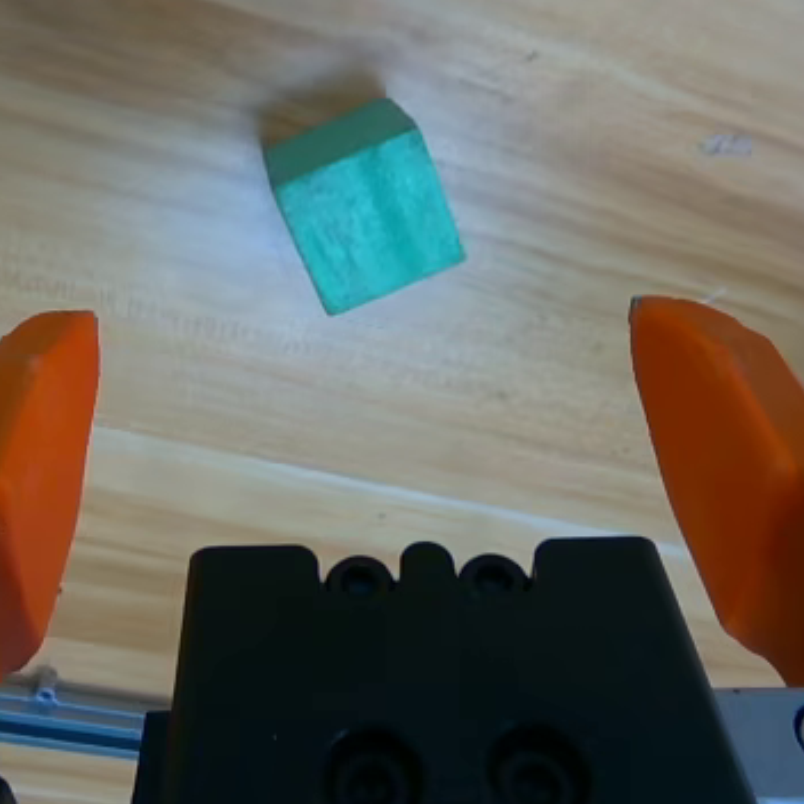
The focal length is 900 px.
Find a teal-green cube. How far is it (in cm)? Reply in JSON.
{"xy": [355, 183], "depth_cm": 22.9}
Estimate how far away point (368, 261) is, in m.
0.24
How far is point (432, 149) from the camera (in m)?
0.27
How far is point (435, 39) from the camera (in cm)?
25.8
